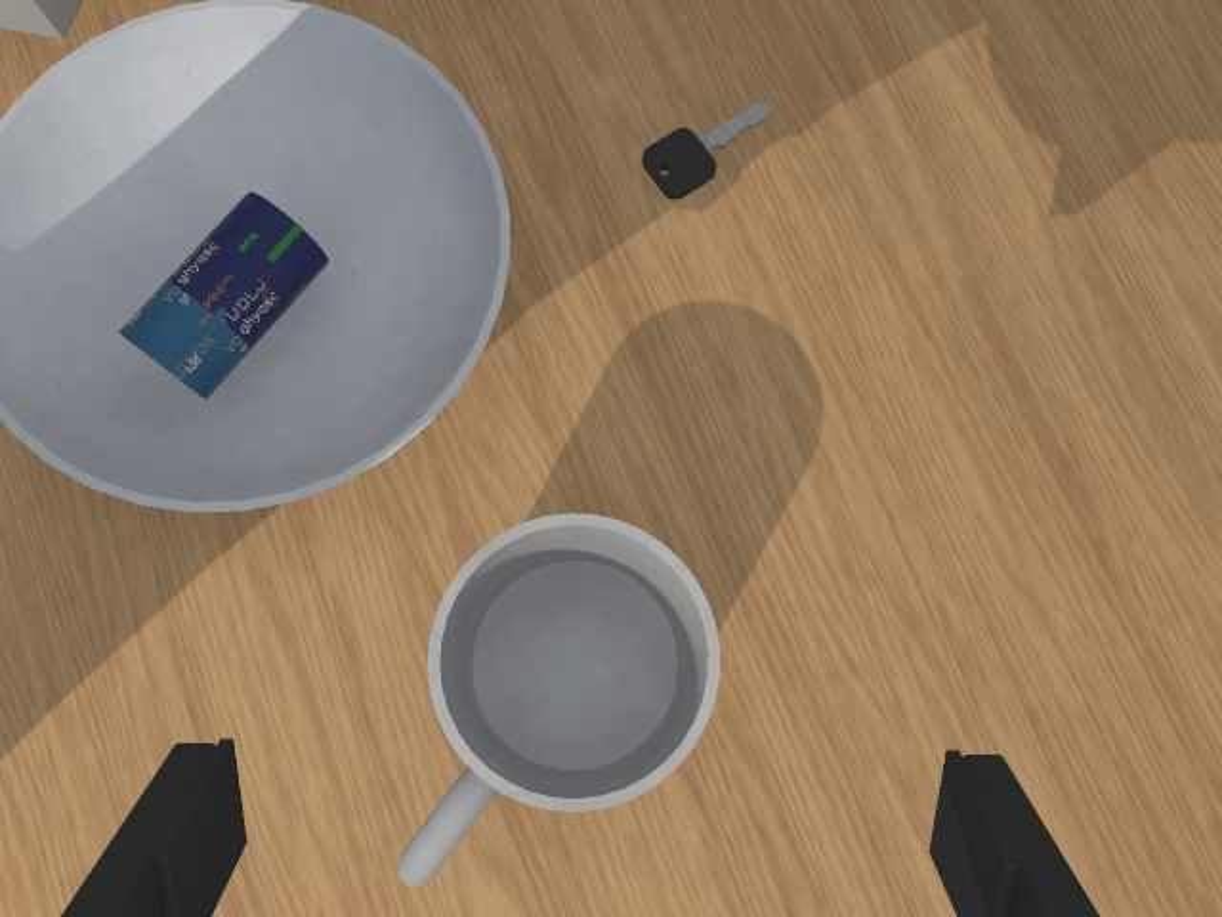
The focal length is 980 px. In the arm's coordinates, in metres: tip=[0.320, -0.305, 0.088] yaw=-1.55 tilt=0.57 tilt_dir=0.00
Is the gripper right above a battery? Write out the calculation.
Battery: at (226, 295)
Where the gripper would land: (583, 735)
Error right in the image ≈ -0.114 m
Error up in the image ≈ 0.131 m
Image right, in the arm's axes = (cos(yaw), sin(yaw)) = (cos(-1.55), sin(-1.55)) = (0.021, -1.000)
Image up, in the arm's axes = (-sin(yaw), cos(yaw)) = (1.000, 0.021)
Move = error right · image right + error up · image up = -0.114 · (0.021, -1.000) + 0.131 · (1.000, 0.021) = (0.129, 0.117) m
Goal = tip + move = (0.320, -0.305) + (0.129, 0.117) = (0.449, -0.188) m
Length of the move = √(0.129² + 0.117²) = 0.174 m
Lined up (within 0.02 m)? 0.174 ≥ 0.02, so no
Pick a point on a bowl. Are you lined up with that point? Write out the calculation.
Bowl: at (159, 184)
Where the gripper would land: (583, 735)
Error right in the image ≈ -0.151 m
Error up in the image ≈ 0.183 m
Image right, in the arm's axes = (cos(yaw), sin(yaw)) = (cos(-1.55), sin(-1.55)) = (0.021, -1.000)
Image up, in the arm's axes = (-sin(yaw), cos(yaw)) = (1.000, 0.021)
Move = error right · image right + error up · image up = -0.151 · (0.021, -1.000) + 0.183 · (1.000, 0.021) = (0.180, 0.155) m
Goal = tip + move = (0.320, -0.305) + (0.180, 0.155) = (0.500, -0.150) m
Length of the move = √(0.180² + 0.155²) = 0.238 m
Lined up (within 0.02 m)? 0.238 ≥ 0.02, so no
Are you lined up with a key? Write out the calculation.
Key: at (694, 153)
Where the gripper would land: (583, 735)
Error right in the image ≈ 0.035 m
Error up in the image ≈ 0.204 m
Image right, in the arm's axes = (cos(yaw), sin(yaw)) = (cos(-1.55), sin(-1.55)) = (0.021, -1.000)
Image up, in the arm's axes = (-sin(yaw), cos(yaw)) = (1.000, 0.021)
Move = error right · image right + error up · image up = 0.035 · (0.021, -1.000) + 0.204 · (1.000, 0.021) = (0.205, -0.031) m
Goal = tip + move = (0.320, -0.305) + (0.205, -0.031) = (0.525, -0.336) m
Length of the move = √(0.205² + (-0.031)²) = 0.207 m
Lined up (within 0.02 m)? 0.207 ≥ 0.02, so no
